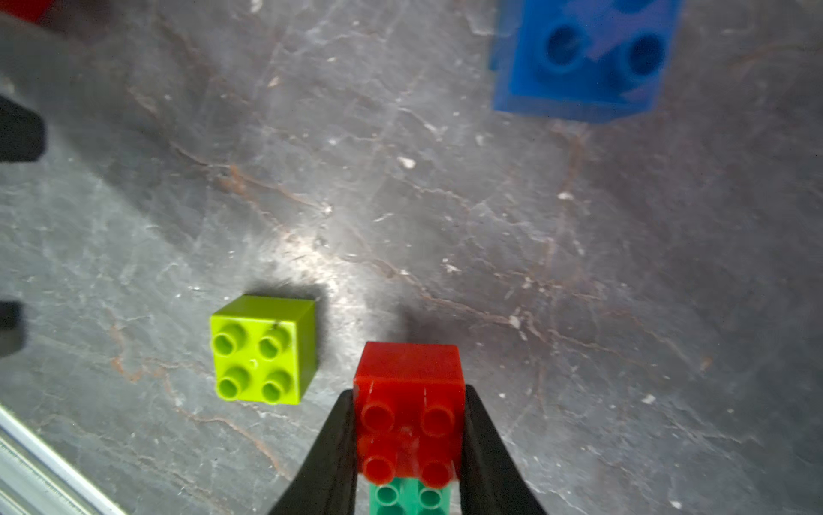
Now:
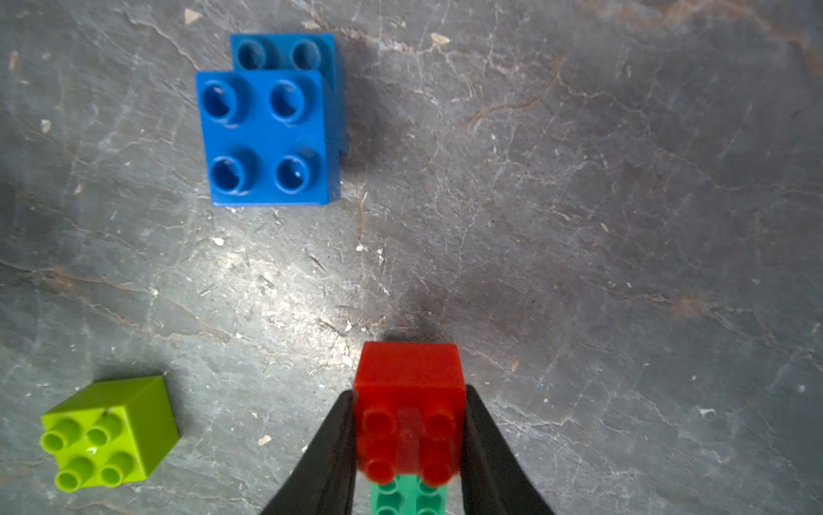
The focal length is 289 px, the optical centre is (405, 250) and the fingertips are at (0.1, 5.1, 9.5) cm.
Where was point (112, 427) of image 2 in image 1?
[281, 342]
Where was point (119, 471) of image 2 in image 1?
[281, 389]
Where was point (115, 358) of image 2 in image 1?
[270, 273]
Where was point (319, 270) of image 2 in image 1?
[512, 213]
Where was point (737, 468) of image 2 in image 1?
out of view
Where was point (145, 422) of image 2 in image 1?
[302, 344]
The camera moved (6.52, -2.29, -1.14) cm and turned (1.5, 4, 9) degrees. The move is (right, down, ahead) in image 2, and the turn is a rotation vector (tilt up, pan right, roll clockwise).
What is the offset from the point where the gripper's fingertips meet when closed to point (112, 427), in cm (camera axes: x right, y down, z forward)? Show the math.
Match in image 1: (281, 342)
Lens distortion: small
Corrected for the turn = (281, 342) rotated by (-1.5, -4, -9) degrees = (273, 374)
Parallax in x = 273 - 112 = 161 px
Pixels from centre = 273 - 405 = -132 px
Depth = (focal length * move right - pixels from centre * move ahead) / parallax = (289 * 6.52 - (-132) * (-1.14)) / 161 = (1884.28 - 150.48) / 161 = 1733.8 / 161 = 10.8 cm
Right of the camera: about -11.0 cm
Down from the camera: about 6.3 cm
Offset = (right, down, depth) - fingertips = (-11.0, 6.3, 10.8) - (0.1, 5.1, 9.5) = (-11.1, 1.2, 1.3) cm
Between the fingers? no
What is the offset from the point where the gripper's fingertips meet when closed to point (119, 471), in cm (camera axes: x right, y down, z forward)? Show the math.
Match in image 1: (281, 389)
Lens distortion: small
Corrected for the turn = (281, 389) rotated by (-1.5, -4, -9) degrees = (280, 423)
Parallax in x = 280 - 119 = 161 px
Pixels from centre = 280 - 405 = -125 px
Depth = (focal length * move right - pixels from centre * move ahead) / parallax = (289 * 6.52 - (-125) * (-1.14)) / 161 = (1884.28 - 142.5) / 161 = 1741.78 / 161 = 10.8 cm
Right of the camera: about -10.7 cm
Down from the camera: about 7.7 cm
Offset = (right, down, depth) - fingertips = (-10.7, 7.7, 10.8) - (0.1, 5.1, 9.5) = (-10.8, 2.6, 1.3) cm
Between the fingers? no
